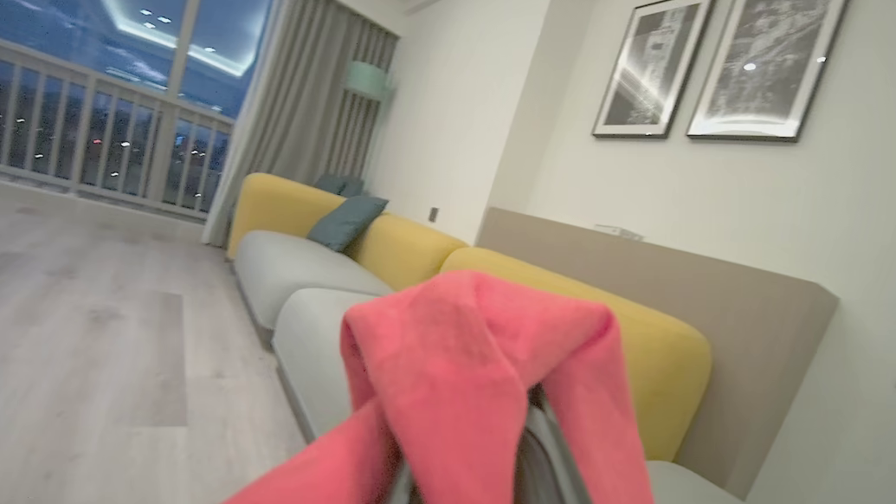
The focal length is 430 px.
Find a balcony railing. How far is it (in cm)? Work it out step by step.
Pixel: (71, 128)
Endpoints: (71, 190), (100, 73)
Size in the image = √((100 - 71)² + (190 - 73)²) = 121 px
Real size ≈ 88.6 cm
Distance = focal length × real size / size in the image = 430 × 88.6 / 121 = 314.9 cm
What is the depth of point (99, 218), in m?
3.06
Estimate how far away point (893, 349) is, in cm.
114.9
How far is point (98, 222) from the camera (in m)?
3.01
